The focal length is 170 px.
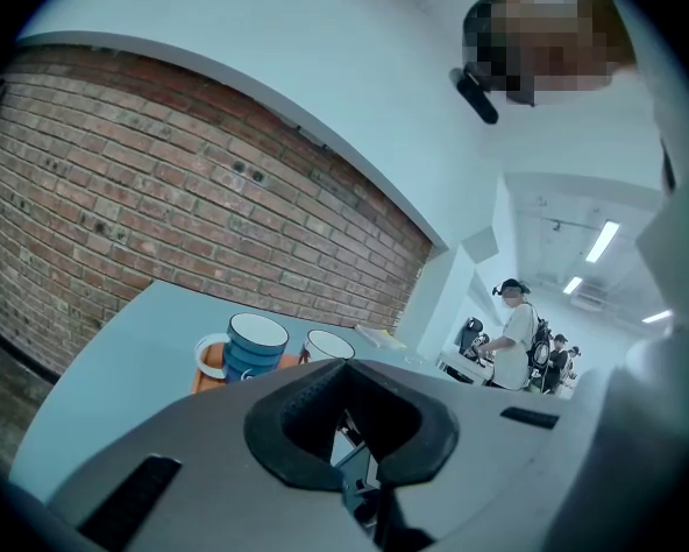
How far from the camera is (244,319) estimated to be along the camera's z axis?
199 mm

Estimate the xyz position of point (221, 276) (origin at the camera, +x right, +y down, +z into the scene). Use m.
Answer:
(-0.411, 0.002, 0.519)

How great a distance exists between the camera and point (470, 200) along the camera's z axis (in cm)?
95.6

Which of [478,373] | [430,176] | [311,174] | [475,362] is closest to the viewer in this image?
[311,174]

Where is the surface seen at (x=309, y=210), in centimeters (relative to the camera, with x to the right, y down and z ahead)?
(-13.2, -24.6, 62.7)

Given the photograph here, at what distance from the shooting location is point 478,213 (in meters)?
0.898

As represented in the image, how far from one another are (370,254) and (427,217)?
1.119ft

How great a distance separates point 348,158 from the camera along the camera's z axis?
0.585 meters

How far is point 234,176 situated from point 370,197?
0.554 metres

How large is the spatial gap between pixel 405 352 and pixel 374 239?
1.979 feet

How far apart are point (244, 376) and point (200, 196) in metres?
0.553

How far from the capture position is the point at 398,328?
1093 millimetres

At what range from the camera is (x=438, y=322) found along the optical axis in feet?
3.367

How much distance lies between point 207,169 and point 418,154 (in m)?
0.827

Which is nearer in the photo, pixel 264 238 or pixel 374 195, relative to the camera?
pixel 264 238

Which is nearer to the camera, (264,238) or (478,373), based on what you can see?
(264,238)

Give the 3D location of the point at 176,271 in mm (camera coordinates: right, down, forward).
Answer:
(-536, -13, 433)

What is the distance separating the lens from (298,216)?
2.007 feet

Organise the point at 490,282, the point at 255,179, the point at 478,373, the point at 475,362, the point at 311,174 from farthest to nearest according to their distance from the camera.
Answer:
the point at 490,282 → the point at 475,362 → the point at 478,373 → the point at 311,174 → the point at 255,179

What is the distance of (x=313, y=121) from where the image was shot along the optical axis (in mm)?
442

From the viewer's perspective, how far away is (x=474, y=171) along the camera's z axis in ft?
3.202

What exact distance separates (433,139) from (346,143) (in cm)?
54.0

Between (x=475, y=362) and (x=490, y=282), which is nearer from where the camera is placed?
(x=475, y=362)
